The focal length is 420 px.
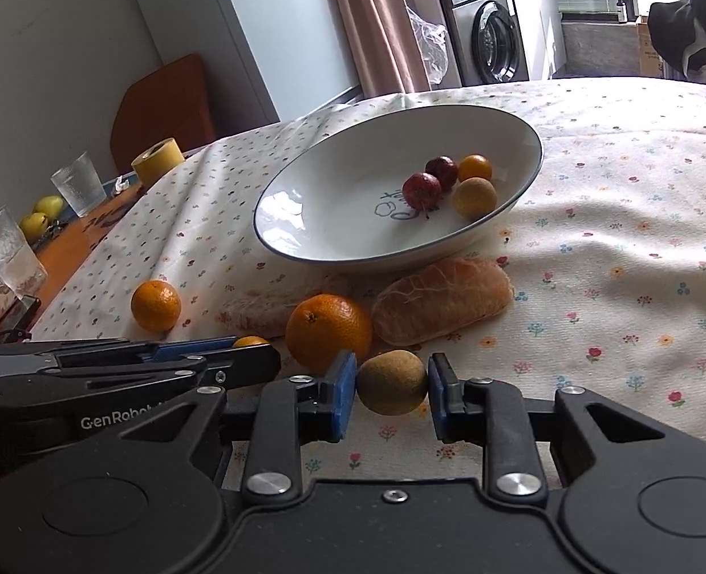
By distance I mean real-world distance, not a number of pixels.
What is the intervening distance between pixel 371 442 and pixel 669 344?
14.5 centimetres

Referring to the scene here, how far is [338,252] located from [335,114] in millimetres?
282

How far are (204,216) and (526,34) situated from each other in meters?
2.09

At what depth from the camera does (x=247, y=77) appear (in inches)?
39.24

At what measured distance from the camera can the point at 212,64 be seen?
1.04 meters

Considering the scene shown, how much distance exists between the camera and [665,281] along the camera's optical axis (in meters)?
0.17

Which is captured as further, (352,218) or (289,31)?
(289,31)

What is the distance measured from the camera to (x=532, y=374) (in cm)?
17.7

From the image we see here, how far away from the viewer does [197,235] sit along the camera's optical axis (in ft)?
1.30

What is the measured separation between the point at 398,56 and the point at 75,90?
1.06 meters

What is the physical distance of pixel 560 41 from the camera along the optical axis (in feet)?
6.91

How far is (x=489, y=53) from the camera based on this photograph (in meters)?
1.59

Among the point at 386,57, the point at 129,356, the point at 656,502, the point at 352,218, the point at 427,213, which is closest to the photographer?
the point at 656,502

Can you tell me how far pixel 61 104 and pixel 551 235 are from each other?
4.713 feet

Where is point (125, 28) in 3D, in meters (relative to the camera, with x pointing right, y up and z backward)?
(-0.800, 0.844, -1.088)

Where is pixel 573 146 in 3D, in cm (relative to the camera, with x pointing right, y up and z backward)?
(17.8, 11.3, -29.8)

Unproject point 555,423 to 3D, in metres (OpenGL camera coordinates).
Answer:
(0.043, -0.030, -0.082)

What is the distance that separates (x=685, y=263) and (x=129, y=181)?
79.4cm

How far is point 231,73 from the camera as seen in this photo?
1021 mm

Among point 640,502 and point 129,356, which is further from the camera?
point 129,356

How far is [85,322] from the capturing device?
357 mm

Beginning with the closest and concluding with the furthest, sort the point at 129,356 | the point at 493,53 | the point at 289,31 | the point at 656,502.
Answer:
the point at 656,502 < the point at 129,356 < the point at 289,31 < the point at 493,53
